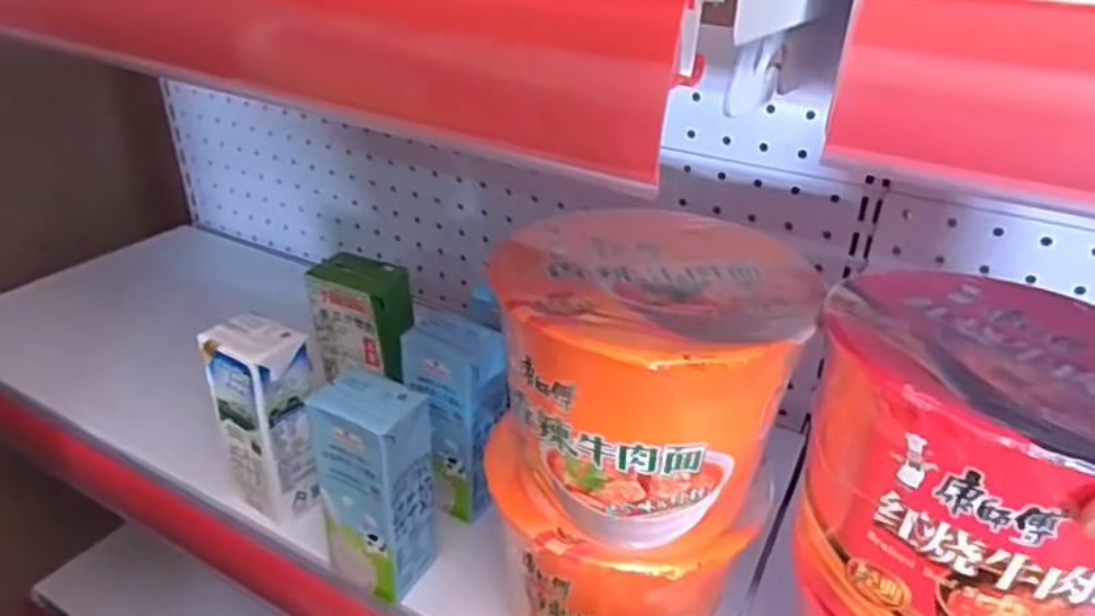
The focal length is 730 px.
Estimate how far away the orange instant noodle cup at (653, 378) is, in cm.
31.6
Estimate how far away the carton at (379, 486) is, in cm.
39.2
